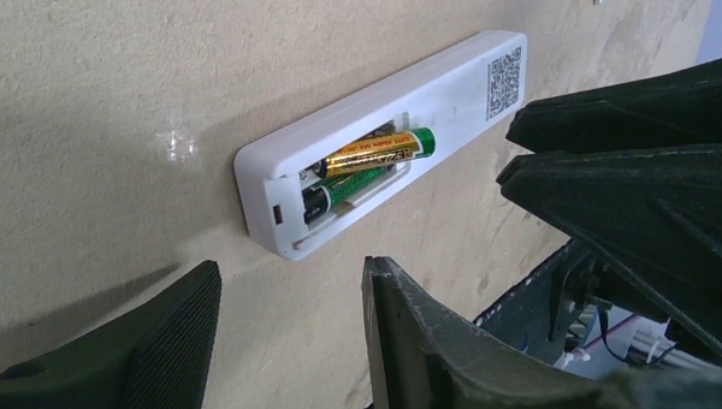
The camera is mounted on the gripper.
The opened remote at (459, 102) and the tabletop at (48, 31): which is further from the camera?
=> The opened remote.
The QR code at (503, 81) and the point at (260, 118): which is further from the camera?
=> The QR code at (503, 81).
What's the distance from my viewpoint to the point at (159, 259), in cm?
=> Approx. 14.6 centimeters.
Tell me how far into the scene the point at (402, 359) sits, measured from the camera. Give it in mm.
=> Approx. 99 millimeters.
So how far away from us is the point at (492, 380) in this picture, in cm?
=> Approx. 6.8 centimeters.
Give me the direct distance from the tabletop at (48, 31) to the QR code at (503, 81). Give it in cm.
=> Approx. 17.5 centimeters.
